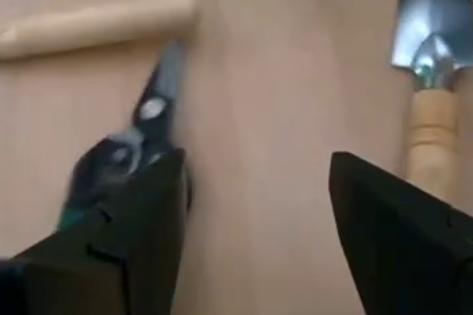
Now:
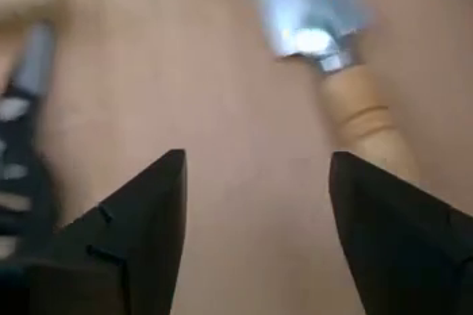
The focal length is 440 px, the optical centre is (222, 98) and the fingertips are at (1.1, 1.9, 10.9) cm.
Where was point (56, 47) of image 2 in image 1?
[184, 60]
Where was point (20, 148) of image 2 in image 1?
[160, 140]
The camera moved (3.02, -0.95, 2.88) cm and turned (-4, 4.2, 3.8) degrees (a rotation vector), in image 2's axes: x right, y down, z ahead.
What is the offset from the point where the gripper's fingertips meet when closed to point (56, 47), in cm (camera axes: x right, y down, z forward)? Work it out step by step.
Match in image 1: (184, 60)
Lens distortion: small
Corrected for the turn = (184, 60) rotated by (4, -4.2, -3.8) degrees = (147, 32)
Parallax in x = 147 − 56 = 91 px
Pixels from centre = 147 − 222 = -75 px
Depth = (focal length × move right − pixels from centre × move ahead) / parallax = (440 × 3.02 − (-75) × 2.88) / 91 = (1328.8 − (-216)) / 91 = 1544.8 / 91 = 17.0 cm
Right of the camera = (x − centre x) × depth / focal length = (56 − 222) × 17.0 / 440 = -6.4 cm
Down from the camera = (y − centre y) × depth / focal length = (47 − 98) × 17.0 / 440 = -2.0 cm
Offset = (right, down, depth) − fingertips = (-6.4, -2.0, 17.0) − (1.1, 1.9, 10.9) = (-7.5, -3.9, 6.1) cm
Between the fingers? no
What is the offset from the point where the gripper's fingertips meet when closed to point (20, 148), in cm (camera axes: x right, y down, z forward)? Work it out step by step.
Match in image 1: (160, 140)
Lens distortion: small
Corrected for the turn = (160, 140) rotated by (4, -4.2, -3.8) degrees = (129, 115)
Parallax in x = 129 − 20 = 109 px
Pixels from centre = 129 − 222 = -93 px
Depth = (focal length × move right − pixels from centre × move ahead) / parallax = (440 × 3.02 − (-93) × 2.88) / 109 = (1328.8 − (-267.84)) / 109 = 1596.64 / 109 = 14.6 cm
Right of the camera = (x − centre x) × depth / focal length = (20 − 222) × 14.6 / 440 = -6.7 cm
Down from the camera = (y − centre y) × depth / focal length = (148 − 98) × 14.6 / 440 = 1.7 cm
Offset = (right, down, depth) − fingertips = (-6.7, 1.7, 14.6) − (1.1, 1.9, 10.9) = (-7.8, -0.2, 3.7) cm
Between the fingers? no
